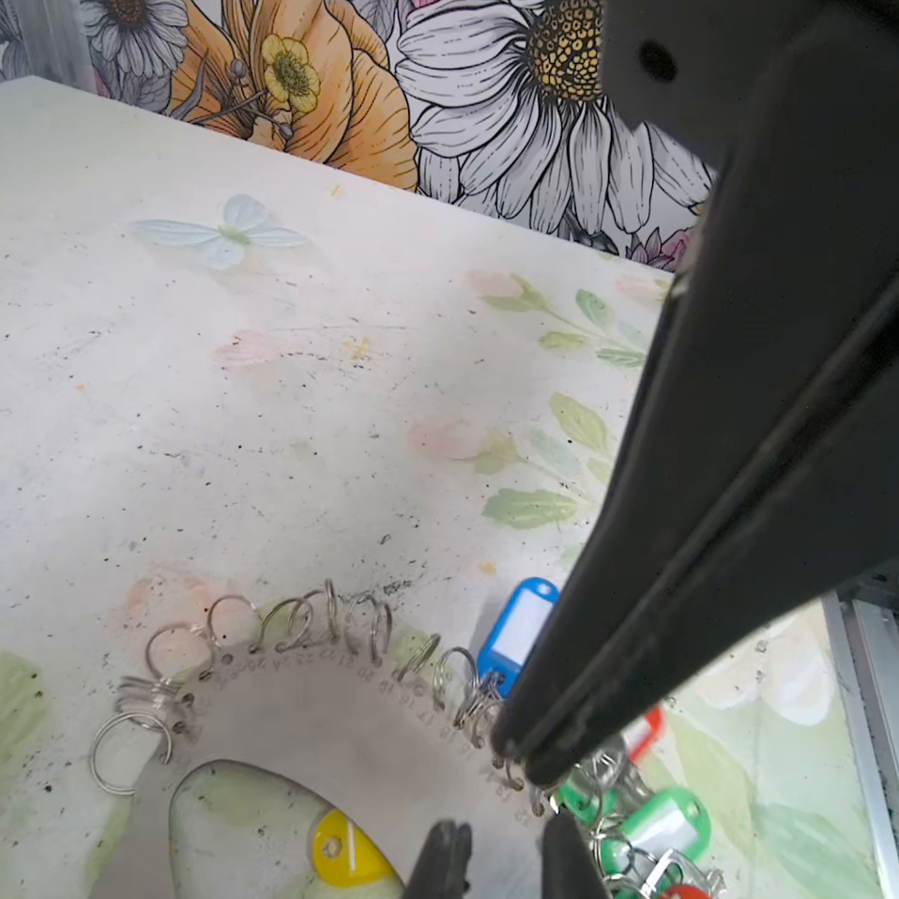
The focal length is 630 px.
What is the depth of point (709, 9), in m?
0.065
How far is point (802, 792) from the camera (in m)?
0.251
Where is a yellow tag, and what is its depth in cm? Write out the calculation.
Location: (350, 862)
Edges: (315, 828), (369, 882)
Apparent size = sqrt((369 - 315)^2 + (882 - 828)^2) = 76 px
Actual size ≈ 2.4 cm
Depth = focal length * actual size / apparent size = 630 * 2.4 / 76 = 19.9 cm
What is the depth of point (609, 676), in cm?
7.2
